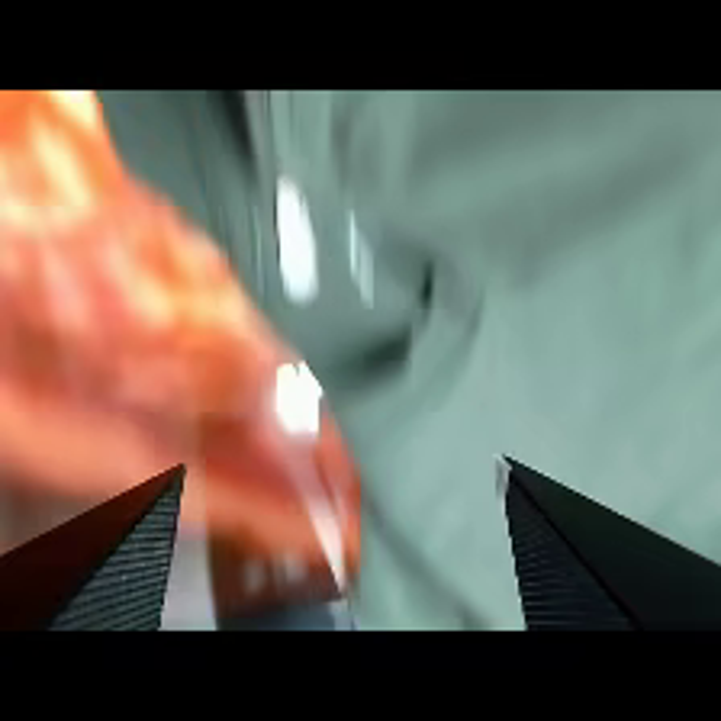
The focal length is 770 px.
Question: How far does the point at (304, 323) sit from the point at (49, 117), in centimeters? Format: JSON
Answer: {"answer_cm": 9.8}

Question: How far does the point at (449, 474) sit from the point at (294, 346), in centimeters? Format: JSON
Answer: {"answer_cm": 10.5}

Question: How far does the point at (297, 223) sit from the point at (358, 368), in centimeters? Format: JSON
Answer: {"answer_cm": 6.4}

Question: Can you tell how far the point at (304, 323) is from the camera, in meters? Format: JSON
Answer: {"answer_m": 0.250}

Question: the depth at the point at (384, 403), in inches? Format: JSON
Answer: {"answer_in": 11.2}

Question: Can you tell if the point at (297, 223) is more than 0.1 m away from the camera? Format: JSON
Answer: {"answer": true}

